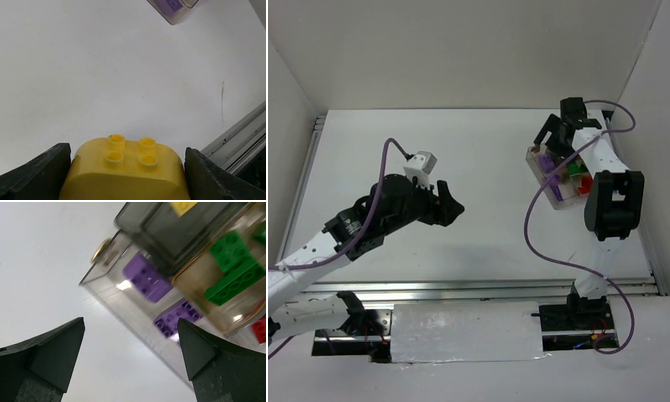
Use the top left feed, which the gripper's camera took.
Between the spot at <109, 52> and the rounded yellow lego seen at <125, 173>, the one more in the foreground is the rounded yellow lego seen at <125, 173>.
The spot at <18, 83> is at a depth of 393 mm.
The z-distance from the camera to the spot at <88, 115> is 422 mm.
